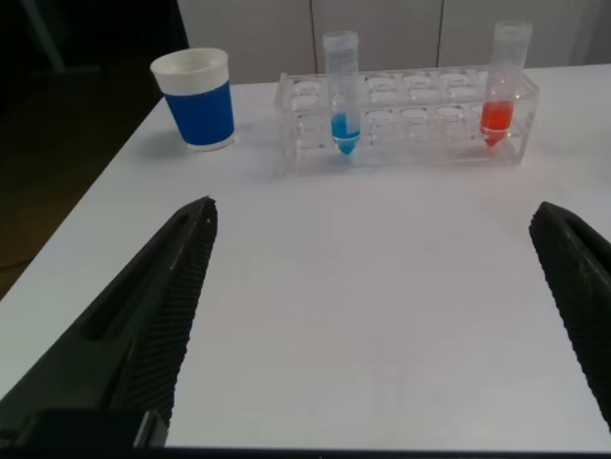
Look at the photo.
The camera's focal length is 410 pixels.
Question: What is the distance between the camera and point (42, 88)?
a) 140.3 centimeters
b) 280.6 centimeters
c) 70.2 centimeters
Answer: b) 280.6 centimeters

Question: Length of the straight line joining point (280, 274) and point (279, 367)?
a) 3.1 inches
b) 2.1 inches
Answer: a) 3.1 inches

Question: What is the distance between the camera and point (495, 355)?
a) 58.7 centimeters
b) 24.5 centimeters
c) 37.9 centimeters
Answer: b) 24.5 centimeters

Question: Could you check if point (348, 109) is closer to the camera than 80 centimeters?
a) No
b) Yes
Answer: b) Yes

